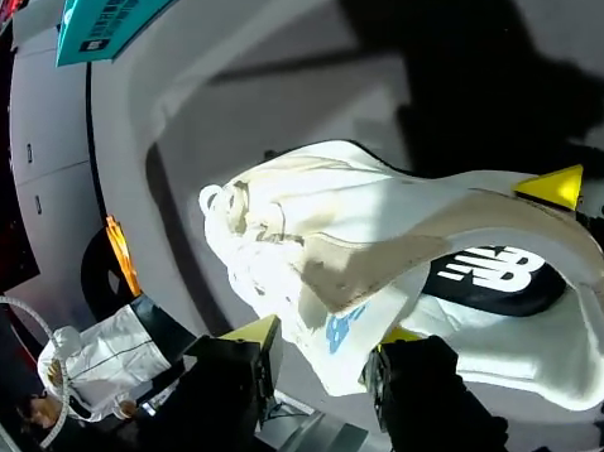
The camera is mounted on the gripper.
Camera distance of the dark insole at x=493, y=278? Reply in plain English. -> Looks like 4.6 inches.
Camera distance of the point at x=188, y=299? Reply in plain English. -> Looks like 18.0 inches.
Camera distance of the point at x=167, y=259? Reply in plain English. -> Looks like 17.8 inches.
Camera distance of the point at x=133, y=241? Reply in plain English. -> Looks like 22.2 inches.
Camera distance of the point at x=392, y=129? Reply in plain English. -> Looks like 6.2 inches.
